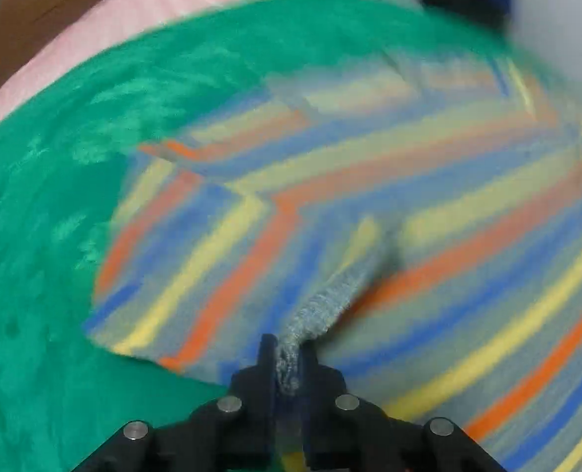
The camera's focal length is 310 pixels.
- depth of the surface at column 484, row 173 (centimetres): 15.6
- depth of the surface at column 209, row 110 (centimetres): 23.9
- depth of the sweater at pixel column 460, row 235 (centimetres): 14.0
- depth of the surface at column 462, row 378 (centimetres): 10.6
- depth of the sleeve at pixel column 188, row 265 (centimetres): 15.2
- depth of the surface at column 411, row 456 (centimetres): 5.9
